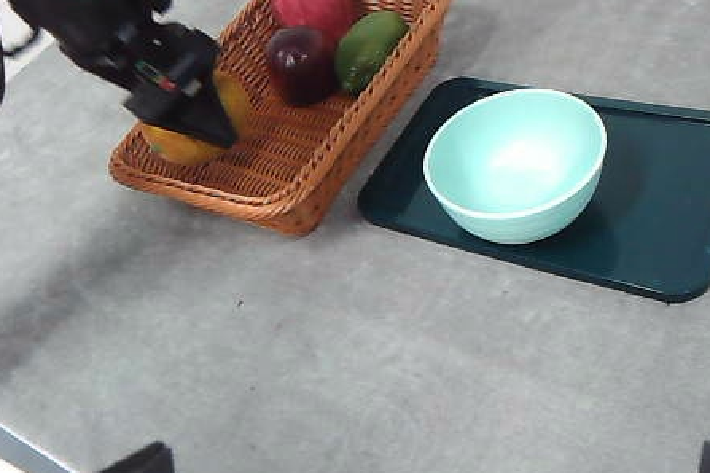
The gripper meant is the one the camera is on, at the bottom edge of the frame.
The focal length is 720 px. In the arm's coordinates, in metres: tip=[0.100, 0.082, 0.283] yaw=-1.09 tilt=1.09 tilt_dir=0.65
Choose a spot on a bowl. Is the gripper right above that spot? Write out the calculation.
Bowl: pixel (513, 164)
Spot straight below the gripper: below the image
Error right in the image ≈ -0.015 m
Error up in the image ≈ 0.351 m
Image right, in the arm's axes = (cos(yaw), sin(yaw)) = (cos(-1.09), sin(-1.09)) = (0.462, -0.887)
Image up, in the arm's axes = (-sin(yaw), cos(yaw)) = (0.887, 0.462)
Move = error right × image right + error up × image up = -0.015 × (0.462, -0.887) + 0.351 × (0.887, 0.462) = (0.304, 0.175) m
Goal = tip + move = (0.100, 0.082) + (0.304, 0.175) = (0.404, 0.257) m
Length of the move = √(0.304² + 0.175²) = 0.351 m
Lined up (within 0.02 m)? 0.351 ≥ 0.02, so no
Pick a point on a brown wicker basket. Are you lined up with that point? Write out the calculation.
Brown wicker basket: pixel (322, 153)
Spot straight below the gripper: below the image
Error right in the image ≈ -0.143 m
Error up in the image ≈ 0.345 m
Image right, in the arm's axes = (cos(yaw), sin(yaw)) = (cos(-1.09), sin(-1.09)) = (0.462, -0.887)
Image up, in the arm's axes = (-sin(yaw), cos(yaw)) = (0.887, 0.462)
Move = error right × image right + error up × image up = -0.143 × (0.462, -0.887) + 0.345 × (0.887, 0.462) = (0.240, 0.286) m
Goal = tip + move = (0.100, 0.082) + (0.240, 0.286) = (0.340, 0.368) m
Length of the move = √(0.240² + 0.286²) = 0.373 m
Lined up (within 0.02 m)? 0.373 ≥ 0.02, so no
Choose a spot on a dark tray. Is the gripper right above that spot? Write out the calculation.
Dark tray: pixel (651, 236)
Spot straight below the gripper: below the image
Error right in the image ≈ 0.069 m
Error up in the image ≈ 0.274 m
Image right, in the arm's axes = (cos(yaw), sin(yaw)) = (cos(-1.09), sin(-1.09)) = (0.462, -0.887)
Image up, in the arm's axes = (-sin(yaw), cos(yaw)) = (0.887, 0.462)
Move = error right × image right + error up × image up = 0.069 × (0.462, -0.887) + 0.274 × (0.887, 0.462) = (0.275, 0.065) m
Goal = tip + move = (0.100, 0.082) + (0.275, 0.065) = (0.375, 0.147) m
Length of the move = √(0.275² + 0.065²) = 0.283 m
Lined up (within 0.02 m)? 0.283 ≥ 0.02, so no
